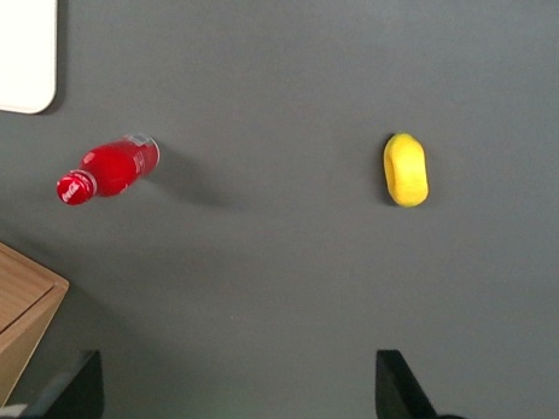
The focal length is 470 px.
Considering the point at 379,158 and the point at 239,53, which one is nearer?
the point at 239,53

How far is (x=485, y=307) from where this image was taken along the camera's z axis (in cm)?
61.8

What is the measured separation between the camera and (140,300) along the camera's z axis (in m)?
0.616

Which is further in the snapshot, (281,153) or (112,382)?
(112,382)

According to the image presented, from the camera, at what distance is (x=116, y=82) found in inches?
20.97

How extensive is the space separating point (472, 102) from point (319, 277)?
280 mm

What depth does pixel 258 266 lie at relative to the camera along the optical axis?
601 millimetres

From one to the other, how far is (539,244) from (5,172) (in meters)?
0.674

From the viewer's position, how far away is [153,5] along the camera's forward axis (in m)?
0.508

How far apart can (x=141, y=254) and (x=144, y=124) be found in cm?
16.7

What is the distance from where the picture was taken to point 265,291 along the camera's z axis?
612mm

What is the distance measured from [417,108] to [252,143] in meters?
0.195

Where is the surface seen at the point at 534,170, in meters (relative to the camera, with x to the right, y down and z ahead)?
(0.305, -0.046, 0.564)

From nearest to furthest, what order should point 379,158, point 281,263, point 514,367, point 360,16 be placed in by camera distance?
point 360,16
point 379,158
point 281,263
point 514,367

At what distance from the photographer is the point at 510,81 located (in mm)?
534

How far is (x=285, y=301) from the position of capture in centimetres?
61.5

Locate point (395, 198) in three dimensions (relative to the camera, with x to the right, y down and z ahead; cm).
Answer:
(13.2, -1.3, 53.8)

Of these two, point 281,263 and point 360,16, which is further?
point 281,263

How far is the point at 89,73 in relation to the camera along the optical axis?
0.529 meters

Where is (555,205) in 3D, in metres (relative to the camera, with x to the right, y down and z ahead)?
(0.338, -0.005, 0.577)

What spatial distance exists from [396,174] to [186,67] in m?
0.267

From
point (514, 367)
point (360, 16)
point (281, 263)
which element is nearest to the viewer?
point (360, 16)

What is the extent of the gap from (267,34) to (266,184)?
0.174 m
